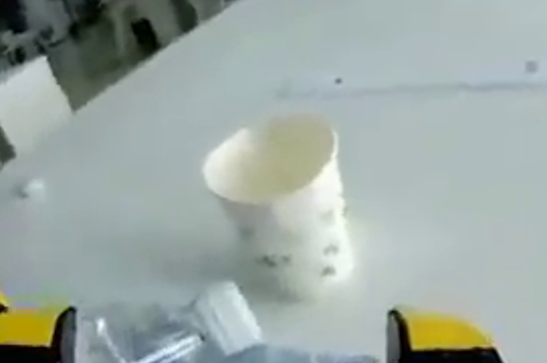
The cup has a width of fifty-five millimetres.
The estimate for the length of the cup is ninety-nine millimetres.
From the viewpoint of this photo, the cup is one hundred seventy-three millimetres away.
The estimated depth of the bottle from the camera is one hundred fifty-eight millimetres.
